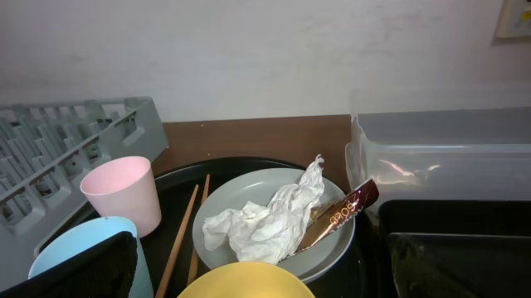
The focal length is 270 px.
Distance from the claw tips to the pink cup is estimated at 245 millimeters.
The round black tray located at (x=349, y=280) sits 202 millimeters from the gripper's fingertips.
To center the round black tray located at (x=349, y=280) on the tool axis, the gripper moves 82 millimeters to the right and 149 millimeters down.
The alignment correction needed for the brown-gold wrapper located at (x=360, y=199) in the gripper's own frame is 98 millimeters to the right and 89 millimeters down.
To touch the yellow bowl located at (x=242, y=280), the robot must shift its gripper 17 millimeters to the left, 115 millimeters down and 80 millimeters forward.
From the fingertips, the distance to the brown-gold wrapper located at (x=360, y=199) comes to 205 millimeters.
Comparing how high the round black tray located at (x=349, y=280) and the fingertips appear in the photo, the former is lower.
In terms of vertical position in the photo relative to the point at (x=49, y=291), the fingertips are further up.
